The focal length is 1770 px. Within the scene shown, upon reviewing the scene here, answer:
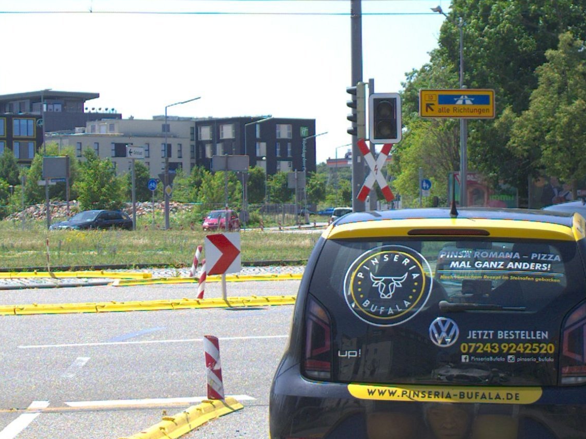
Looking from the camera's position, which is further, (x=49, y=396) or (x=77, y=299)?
(x=77, y=299)

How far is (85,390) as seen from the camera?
13883 millimetres

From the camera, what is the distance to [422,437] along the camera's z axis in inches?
296

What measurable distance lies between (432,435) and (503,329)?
0.54 m

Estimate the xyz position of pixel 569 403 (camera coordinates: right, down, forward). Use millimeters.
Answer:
(1163, 770, 7526)

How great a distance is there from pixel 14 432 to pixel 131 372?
3618 mm

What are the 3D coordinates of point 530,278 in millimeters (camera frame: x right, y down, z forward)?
(1009, 251, 7567)

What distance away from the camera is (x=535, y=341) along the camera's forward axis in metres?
7.52

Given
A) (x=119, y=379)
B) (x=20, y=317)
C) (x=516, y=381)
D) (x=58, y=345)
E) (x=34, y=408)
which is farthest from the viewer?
(x=20, y=317)

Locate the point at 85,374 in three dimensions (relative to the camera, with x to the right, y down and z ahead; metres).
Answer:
(-1.77, 1.30, 15.00)

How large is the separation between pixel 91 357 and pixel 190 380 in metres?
2.08

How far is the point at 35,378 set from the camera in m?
14.6

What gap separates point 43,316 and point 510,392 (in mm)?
13800

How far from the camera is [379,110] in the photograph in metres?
35.6

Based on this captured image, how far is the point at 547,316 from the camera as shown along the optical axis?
24.7 feet

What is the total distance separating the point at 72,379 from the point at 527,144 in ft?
212

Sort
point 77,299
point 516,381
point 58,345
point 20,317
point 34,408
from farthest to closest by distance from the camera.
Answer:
point 77,299 > point 20,317 > point 58,345 > point 34,408 > point 516,381

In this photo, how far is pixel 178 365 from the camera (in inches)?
614

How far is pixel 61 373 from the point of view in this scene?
49.2 feet

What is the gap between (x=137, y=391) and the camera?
45.6ft

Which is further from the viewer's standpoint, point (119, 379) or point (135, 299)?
point (135, 299)

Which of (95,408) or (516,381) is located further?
(95,408)

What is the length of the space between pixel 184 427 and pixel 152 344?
6225 millimetres
